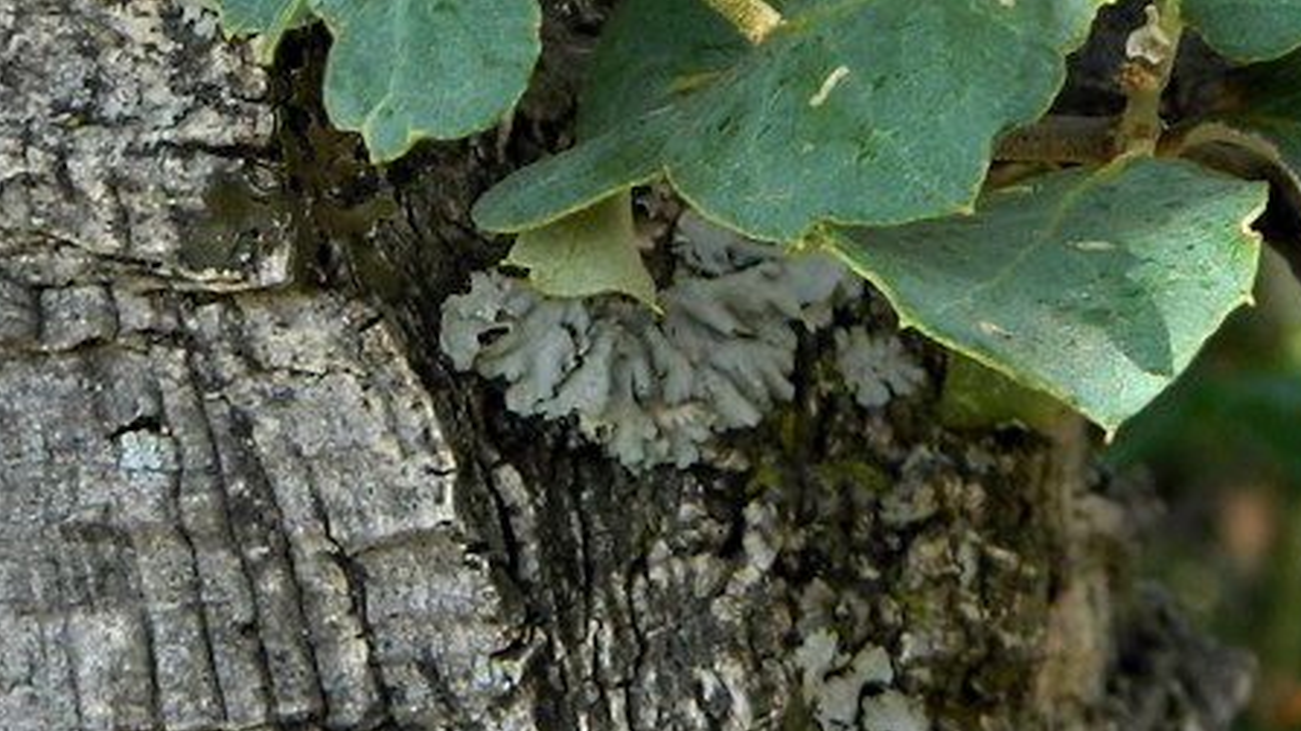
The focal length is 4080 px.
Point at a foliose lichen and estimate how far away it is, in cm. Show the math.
Pixel: (653, 350)
Endpoints: (461, 371), (848, 292)
Span in pixels = sqrt((848 - 461)**2 + (371 - 292)**2) = 395 px
Actual span ~ 2.9 cm
Depth = focal length * actual span / span in pixels = 4080 * 2.9 / 395 = 30.0 cm
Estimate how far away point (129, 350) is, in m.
0.29
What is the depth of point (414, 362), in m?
0.29
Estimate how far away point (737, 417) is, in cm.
29.9
